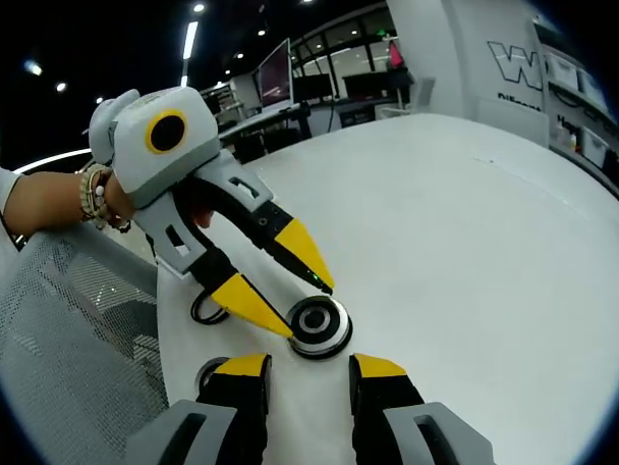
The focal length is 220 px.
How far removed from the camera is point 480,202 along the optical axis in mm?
210

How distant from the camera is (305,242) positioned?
131 millimetres

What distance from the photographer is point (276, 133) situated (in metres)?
2.261

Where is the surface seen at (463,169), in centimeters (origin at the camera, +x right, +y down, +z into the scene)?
(25.8, -11.1, 28.5)

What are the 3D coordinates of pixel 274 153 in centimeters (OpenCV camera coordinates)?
(-9.7, -22.0, 56.5)

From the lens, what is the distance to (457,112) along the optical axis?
4.243ft

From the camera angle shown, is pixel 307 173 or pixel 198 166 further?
pixel 307 173

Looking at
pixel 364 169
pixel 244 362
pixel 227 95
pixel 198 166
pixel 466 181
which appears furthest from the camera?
pixel 227 95

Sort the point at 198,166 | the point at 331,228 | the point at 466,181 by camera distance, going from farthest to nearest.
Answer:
1. the point at 466,181
2. the point at 331,228
3. the point at 198,166

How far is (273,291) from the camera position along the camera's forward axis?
0.177 meters

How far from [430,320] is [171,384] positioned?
0.205 metres

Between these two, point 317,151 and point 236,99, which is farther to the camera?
point 236,99

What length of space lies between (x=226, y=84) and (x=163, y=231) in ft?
16.823

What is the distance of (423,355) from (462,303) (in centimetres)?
5.2

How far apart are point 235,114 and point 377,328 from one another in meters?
4.141

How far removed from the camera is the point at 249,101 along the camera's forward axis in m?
4.068

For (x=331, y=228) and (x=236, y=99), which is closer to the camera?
(x=331, y=228)

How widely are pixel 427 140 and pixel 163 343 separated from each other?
0.611 m

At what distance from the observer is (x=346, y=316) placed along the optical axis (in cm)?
12.5

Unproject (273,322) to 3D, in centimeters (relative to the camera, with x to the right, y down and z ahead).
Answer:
(-2.0, 5.0, 11.1)

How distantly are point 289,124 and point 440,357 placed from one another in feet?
7.916

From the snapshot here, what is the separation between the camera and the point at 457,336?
0.347 feet

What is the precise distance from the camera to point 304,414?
92 mm
